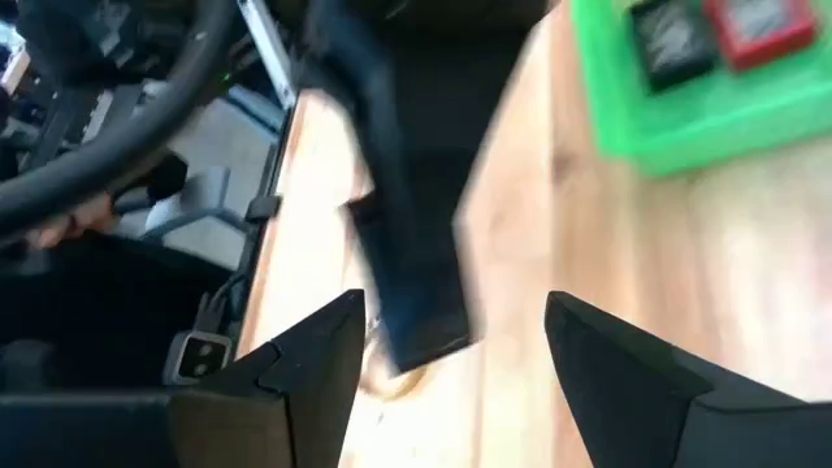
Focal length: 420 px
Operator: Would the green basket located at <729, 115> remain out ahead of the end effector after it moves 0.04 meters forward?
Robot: yes
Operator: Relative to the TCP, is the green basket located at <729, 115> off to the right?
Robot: yes
